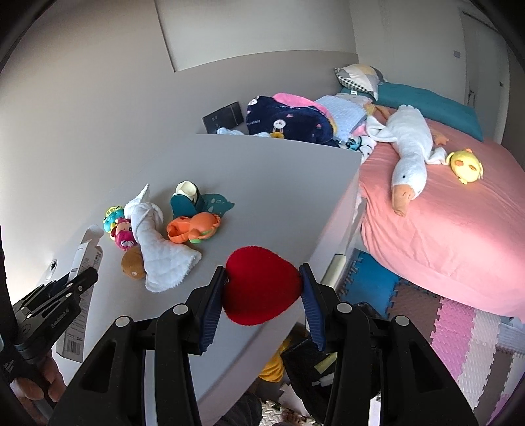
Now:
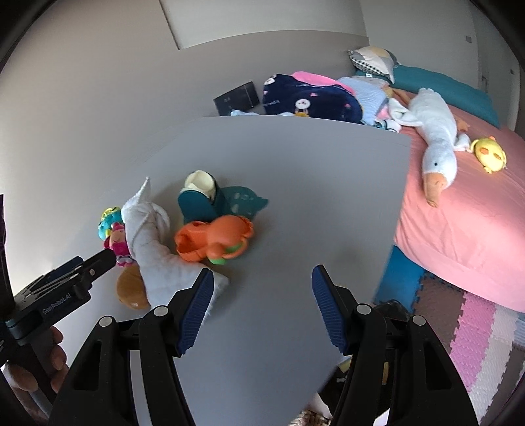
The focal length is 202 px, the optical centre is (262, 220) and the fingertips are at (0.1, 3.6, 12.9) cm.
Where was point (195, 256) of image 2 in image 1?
[180, 239]
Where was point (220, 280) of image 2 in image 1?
[196, 254]
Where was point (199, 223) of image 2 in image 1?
[184, 218]
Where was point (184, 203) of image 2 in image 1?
[175, 204]
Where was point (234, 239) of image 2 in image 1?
[207, 227]
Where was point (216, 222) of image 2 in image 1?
[196, 216]
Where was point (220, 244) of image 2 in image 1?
[197, 230]
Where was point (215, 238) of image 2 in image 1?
[194, 226]
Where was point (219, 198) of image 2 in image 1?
[199, 202]
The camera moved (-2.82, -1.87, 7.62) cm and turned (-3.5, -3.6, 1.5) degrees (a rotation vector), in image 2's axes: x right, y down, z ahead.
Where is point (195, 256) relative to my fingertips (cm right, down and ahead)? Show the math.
Match in image 1: (180, 239)
Lens distortion: small
Corrected for the turn = (180, 239) rotated by (3.5, 3.6, -1.5) degrees = (195, 228)
Parallax in y = 228 - 256 = -28 px
Pixels from centre = 228 - 220 = 8 px
Depth = (focal length * move down - pixels from centre * move ahead) / parallax = (202 * (-1.87) - 8 * 7.62) / (-28) = (-377.74 - 60.96) / (-28) = -438.7 / (-28) = 15.7 cm
Right of the camera ~ -5.6 cm
Down from the camera ~ 2.9 cm
From the fingertips = (right, down, depth) - fingertips = (-5.6, 2.9, 15.7) - (0.1, 3.6, 12.9) = (-5.7, -0.7, 2.8) cm
If I closed now, would that point be between the fingertips? no
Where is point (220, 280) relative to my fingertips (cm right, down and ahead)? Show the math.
Match in image 1: (196, 254)
Lens distortion: small
Corrected for the turn = (196, 254) rotated by (3.5, 3.6, -1.5) degrees = (211, 242)
Parallax in y = 242 - 280 = -38 px
Pixels from centre = 242 - 220 = 22 px
Depth = (focal length * move down - pixels from centre * move ahead) / parallax = (202 * (-1.87) - 22 * 7.62) / (-38) = (-377.74 - 167.64) / (-38) = -545.38 / (-38) = 14.4 cm
Right of the camera ~ -3.1 cm
Down from the camera ~ 4.5 cm
From the fingertips = (right, down, depth) - fingertips = (-3.1, 4.5, 14.4) - (0.1, 3.6, 12.9) = (-3.2, 0.9, 1.5) cm
If I closed now, would that point be between the fingertips? maybe
